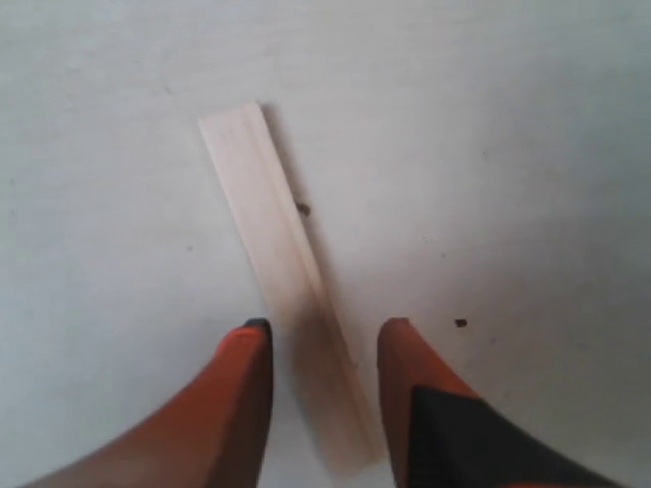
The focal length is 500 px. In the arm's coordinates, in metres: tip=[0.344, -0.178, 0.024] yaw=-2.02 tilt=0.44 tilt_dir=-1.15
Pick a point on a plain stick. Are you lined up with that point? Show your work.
Plain stick: at (289, 285)
Where the gripper would land: (300, 326)
Gap right in the picture: about -0.003 m
Gap up in the picture: about 0.011 m
Picture right, in the arm's axes = (cos(yaw), sin(yaw)) = (cos(-2.02), sin(-2.02)) = (-0.434, -0.901)
Picture up, in the arm's axes = (-sin(yaw), cos(yaw)) = (0.901, -0.434)
Move = gap right * picture right + gap up * picture up = -0.003 * (-0.434, -0.901) + 0.011 * (0.901, -0.434) = (0.011, -0.002) m
Goal = tip + move = (0.344, -0.178) + (0.011, -0.002) = (0.355, -0.180) m
Length of the move = sqrt(0.011^2 + (-0.002)^2) = 0.011 m
Lined up (within 0.02 m)? 0.011 < 0.02, so yes
